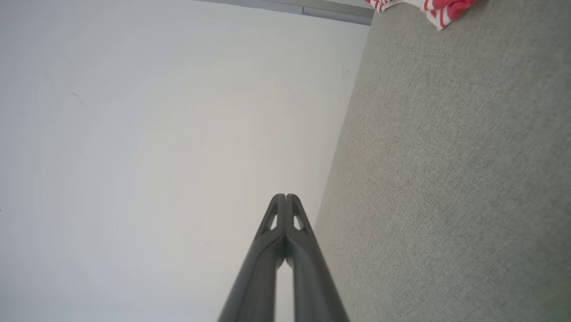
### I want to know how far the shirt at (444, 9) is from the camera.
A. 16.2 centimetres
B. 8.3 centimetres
A

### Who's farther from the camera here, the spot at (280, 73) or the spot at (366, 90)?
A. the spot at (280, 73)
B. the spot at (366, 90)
A

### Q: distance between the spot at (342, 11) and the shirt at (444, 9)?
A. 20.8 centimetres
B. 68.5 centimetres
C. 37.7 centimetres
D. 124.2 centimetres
C

